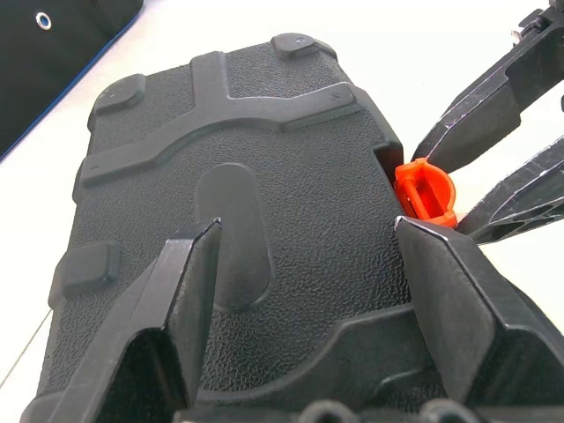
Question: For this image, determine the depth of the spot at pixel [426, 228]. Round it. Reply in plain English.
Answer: The scene depth at the spot at pixel [426, 228] is 0.08 m.

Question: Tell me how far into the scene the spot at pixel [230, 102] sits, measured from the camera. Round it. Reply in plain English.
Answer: The spot at pixel [230, 102] is at a depth of 0.15 m.

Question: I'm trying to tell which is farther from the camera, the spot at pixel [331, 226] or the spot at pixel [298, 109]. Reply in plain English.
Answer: Ranking the spot at pixel [331, 226] and the spot at pixel [298, 109] by depth, the farther comes out as the spot at pixel [298, 109].

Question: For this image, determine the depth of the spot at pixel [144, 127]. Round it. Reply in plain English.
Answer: The spot at pixel [144, 127] has a depth from the camera of 0.16 m.

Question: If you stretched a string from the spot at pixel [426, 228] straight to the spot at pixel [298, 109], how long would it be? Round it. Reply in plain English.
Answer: A straight line from the spot at pixel [426, 228] to the spot at pixel [298, 109] would be 0.08 m long.

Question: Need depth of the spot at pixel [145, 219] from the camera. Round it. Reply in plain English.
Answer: The spot at pixel [145, 219] appears at a camera distance of 0.13 m.

